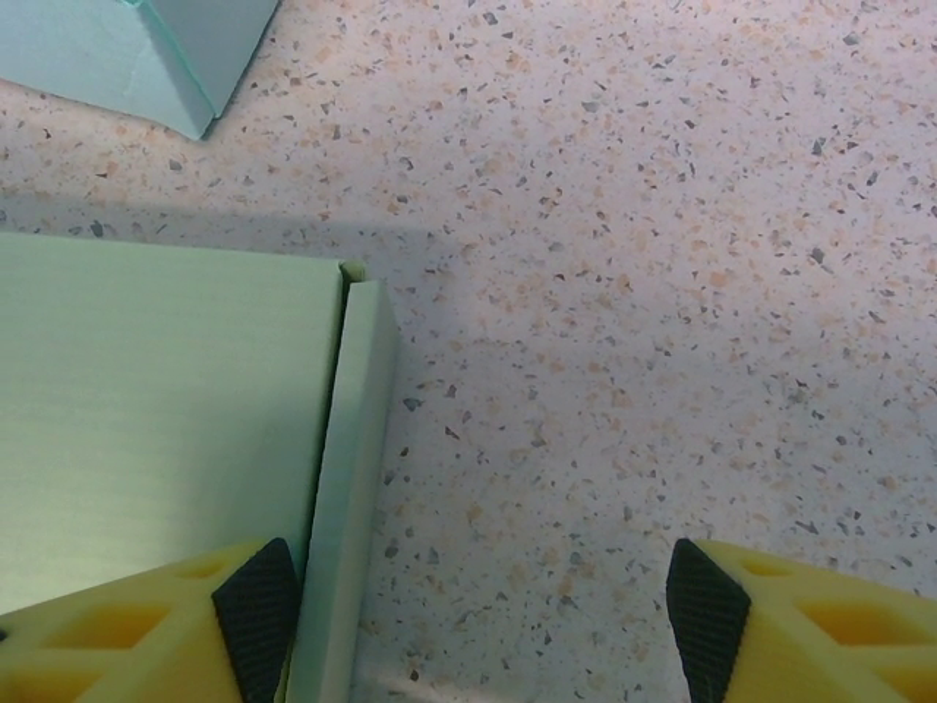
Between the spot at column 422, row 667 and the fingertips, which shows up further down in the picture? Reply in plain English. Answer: The spot at column 422, row 667 is further down in the picture.
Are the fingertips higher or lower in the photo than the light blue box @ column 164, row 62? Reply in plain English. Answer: In the photo, the fingertips appear lower than the light blue box @ column 164, row 62.
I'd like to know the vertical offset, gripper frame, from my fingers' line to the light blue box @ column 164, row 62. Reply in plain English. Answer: Moving 7.5 cm up aligns it.
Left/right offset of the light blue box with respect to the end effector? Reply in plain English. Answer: Close to 7.3 cm to the left.
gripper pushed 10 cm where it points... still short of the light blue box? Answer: No.
